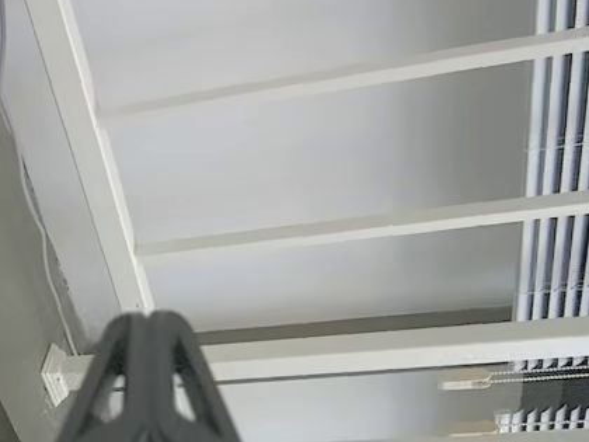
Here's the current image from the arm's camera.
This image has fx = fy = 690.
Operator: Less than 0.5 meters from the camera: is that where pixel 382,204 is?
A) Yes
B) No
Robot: B)
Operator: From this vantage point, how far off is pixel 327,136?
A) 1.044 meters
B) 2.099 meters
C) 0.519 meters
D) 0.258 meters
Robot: A)
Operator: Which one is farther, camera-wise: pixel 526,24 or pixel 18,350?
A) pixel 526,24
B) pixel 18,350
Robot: A)
